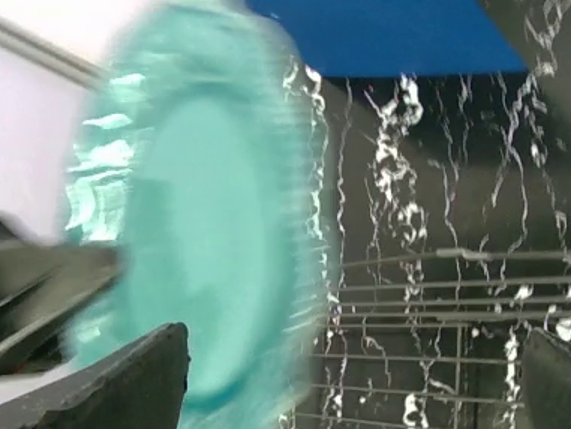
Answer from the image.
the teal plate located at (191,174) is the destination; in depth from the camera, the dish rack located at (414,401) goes closer
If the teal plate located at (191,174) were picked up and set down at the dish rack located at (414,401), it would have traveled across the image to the right.
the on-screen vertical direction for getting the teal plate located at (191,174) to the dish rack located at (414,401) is down
